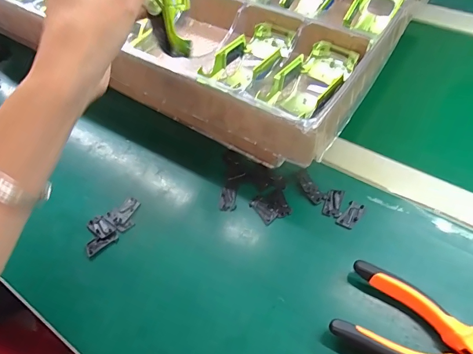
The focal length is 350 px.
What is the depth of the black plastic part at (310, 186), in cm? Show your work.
Endpoints: (298, 172), (320, 203)
Actual size: about 4.2 cm
Size in the image = sqrt((320 - 298)^2 + (203 - 172)^2) = 38 px
Depth = focal length * actual size / size in the image = 350 * 4.2 / 38 = 38.7 cm
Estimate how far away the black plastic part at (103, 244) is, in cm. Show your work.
Endpoints: (86, 253), (117, 232)
Actual size: about 3.9 cm
Size in the image = sqrt((117 - 86)^2 + (253 - 232)^2) = 37 px
Depth = focal length * actual size / size in the image = 350 * 3.9 / 37 = 36.9 cm
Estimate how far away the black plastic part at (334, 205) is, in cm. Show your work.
Endpoints: (336, 189), (330, 216)
Actual size: about 2.9 cm
Size in the image = sqrt((336 - 330)^2 + (216 - 189)^2) = 28 px
Depth = focal length * actual size / size in the image = 350 * 2.9 / 28 = 36.2 cm
